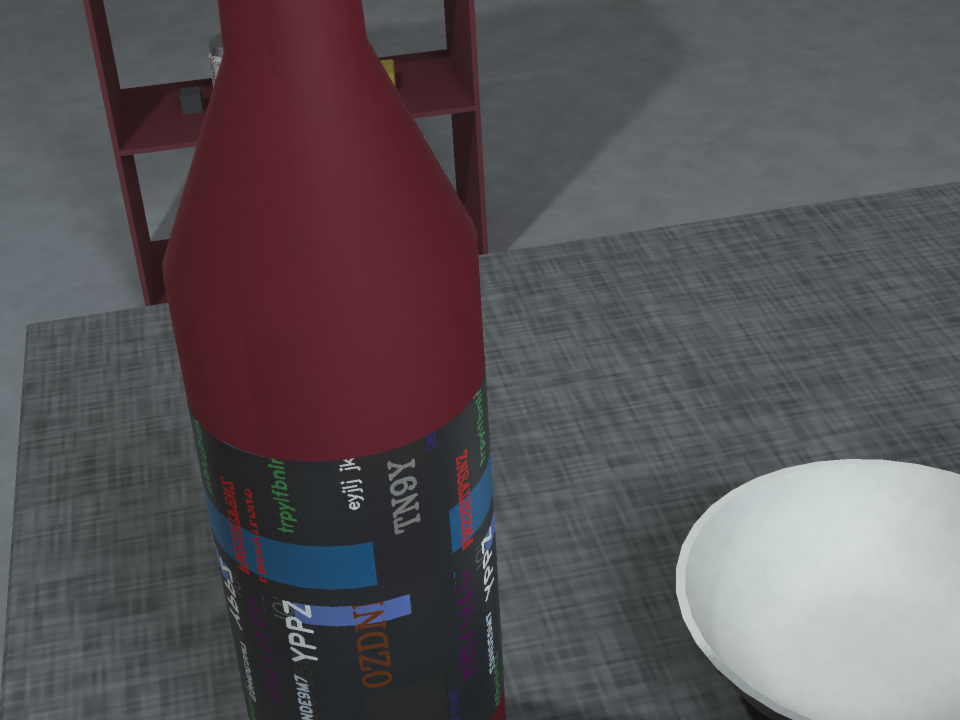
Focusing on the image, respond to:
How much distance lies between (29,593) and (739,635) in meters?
0.25

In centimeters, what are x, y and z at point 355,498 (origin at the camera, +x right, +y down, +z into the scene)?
(-3.0, 3.3, 35.2)

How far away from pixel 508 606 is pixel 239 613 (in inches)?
5.86

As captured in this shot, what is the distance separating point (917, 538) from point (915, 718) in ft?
0.25

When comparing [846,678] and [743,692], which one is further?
[846,678]

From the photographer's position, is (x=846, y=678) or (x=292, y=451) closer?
(x=292, y=451)

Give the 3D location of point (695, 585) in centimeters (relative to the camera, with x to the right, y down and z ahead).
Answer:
(7.0, 7.4, 48.5)

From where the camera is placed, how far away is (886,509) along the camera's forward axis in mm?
522

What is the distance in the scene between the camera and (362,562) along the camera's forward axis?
1.192 feet

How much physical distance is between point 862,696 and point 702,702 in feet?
0.17

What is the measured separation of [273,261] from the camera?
32.4cm

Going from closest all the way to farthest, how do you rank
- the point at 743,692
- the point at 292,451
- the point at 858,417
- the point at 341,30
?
the point at 341,30 → the point at 292,451 → the point at 743,692 → the point at 858,417

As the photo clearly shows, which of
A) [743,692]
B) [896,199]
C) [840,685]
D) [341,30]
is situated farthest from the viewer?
[896,199]

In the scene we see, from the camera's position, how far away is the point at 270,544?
1.195 feet

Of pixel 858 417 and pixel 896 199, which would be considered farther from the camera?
pixel 896 199

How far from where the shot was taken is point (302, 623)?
1.234 ft

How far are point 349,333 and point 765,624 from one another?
0.759 ft

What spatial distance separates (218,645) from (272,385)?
20.3cm

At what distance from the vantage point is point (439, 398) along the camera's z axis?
1.149 ft

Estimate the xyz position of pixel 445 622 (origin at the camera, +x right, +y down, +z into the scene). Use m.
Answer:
(-0.009, 0.068, 0.386)

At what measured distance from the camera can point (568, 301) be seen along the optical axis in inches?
27.17

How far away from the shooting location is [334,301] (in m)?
0.33

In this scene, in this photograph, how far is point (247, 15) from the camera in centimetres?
31.2
